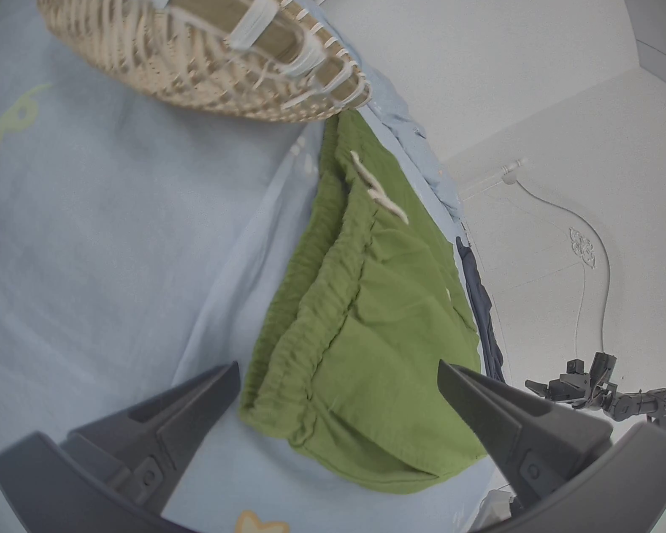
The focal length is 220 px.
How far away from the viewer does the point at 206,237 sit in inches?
3.69

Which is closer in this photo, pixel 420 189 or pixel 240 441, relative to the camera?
pixel 240 441

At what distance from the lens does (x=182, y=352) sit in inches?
2.78

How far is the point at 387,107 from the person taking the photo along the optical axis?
543 millimetres

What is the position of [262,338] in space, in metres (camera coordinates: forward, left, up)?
(0.096, 0.032, -0.033)

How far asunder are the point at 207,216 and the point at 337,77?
0.294 feet

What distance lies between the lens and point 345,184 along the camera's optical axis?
6.66 inches

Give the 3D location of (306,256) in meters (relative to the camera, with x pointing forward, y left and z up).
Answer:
(0.126, 0.015, 0.006)

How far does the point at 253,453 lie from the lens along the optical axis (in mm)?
73

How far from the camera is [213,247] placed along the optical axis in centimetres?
9.5

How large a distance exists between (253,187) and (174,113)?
0.223ft

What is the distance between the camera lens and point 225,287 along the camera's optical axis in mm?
93

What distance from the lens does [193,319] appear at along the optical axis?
0.257 ft

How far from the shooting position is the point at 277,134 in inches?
6.12

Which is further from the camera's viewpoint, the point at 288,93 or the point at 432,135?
the point at 432,135

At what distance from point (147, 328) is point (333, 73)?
0.420 ft

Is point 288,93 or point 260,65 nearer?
point 260,65

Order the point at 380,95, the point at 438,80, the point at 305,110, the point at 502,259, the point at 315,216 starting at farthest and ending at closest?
the point at 438,80, the point at 502,259, the point at 380,95, the point at 315,216, the point at 305,110

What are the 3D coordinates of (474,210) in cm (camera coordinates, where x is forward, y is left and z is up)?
(118.6, -87.9, 34.8)

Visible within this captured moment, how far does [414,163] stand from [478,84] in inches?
51.81

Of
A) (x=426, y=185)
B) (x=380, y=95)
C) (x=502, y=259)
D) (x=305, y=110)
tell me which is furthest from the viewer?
(x=502, y=259)

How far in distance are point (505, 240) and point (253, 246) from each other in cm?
128.4

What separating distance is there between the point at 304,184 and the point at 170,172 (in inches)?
3.75
